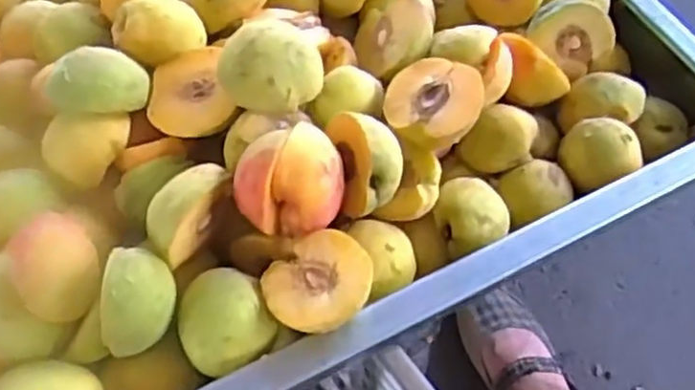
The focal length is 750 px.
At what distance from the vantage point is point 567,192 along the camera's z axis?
0.492 m

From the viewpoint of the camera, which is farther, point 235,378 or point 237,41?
point 237,41

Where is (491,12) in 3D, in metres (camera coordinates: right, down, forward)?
(0.113, -0.143, 0.584)

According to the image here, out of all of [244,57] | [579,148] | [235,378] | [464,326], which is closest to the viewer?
[235,378]

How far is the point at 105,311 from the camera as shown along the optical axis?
1.293 feet

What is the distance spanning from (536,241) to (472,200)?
46 mm

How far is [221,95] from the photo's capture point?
46.4 cm

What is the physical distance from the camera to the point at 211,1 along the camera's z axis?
0.526 metres

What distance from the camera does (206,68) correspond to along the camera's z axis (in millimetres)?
479

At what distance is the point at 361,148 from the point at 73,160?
175 millimetres

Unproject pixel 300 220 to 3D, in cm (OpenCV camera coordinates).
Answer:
(-2.6, 1.4, 42.4)

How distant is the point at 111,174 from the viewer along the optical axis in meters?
0.476

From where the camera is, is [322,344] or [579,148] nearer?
[322,344]

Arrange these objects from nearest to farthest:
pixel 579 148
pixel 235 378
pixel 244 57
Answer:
pixel 235 378 → pixel 244 57 → pixel 579 148

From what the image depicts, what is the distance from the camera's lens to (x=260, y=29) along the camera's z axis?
0.451 metres

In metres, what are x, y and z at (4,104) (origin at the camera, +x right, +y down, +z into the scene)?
(-0.241, -0.064, 0.539)

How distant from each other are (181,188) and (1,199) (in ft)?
0.366

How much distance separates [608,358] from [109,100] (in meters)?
0.687

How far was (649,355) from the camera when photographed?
0.905m

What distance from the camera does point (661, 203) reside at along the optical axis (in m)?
1.042

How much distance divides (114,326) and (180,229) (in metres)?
0.060

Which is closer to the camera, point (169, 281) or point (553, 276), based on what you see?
point (169, 281)

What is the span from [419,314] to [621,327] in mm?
579
